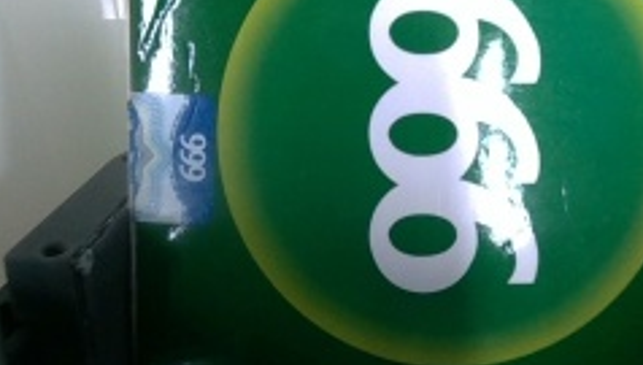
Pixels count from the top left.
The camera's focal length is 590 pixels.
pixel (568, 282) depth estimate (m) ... 0.073
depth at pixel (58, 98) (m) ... 0.182
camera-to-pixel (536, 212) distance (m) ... 0.072
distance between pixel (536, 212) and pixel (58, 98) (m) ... 0.155
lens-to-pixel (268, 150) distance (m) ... 0.074
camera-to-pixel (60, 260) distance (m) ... 0.067
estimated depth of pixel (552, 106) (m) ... 0.070
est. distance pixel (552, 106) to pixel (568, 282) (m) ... 0.022
